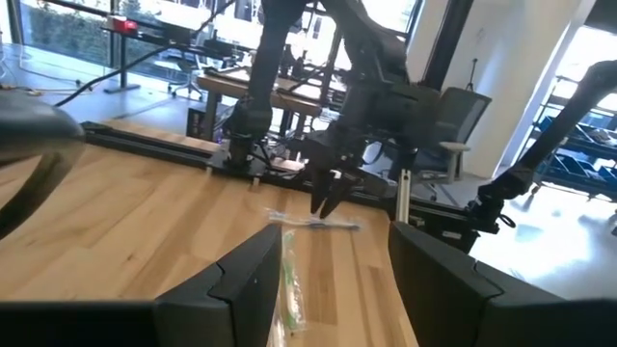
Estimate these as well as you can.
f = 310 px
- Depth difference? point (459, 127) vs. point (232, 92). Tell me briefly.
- Just about 2.0 ft.
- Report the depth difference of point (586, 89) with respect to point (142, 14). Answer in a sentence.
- That's about -11.2 ft.
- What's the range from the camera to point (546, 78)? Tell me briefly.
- 12.1 ft from the camera.
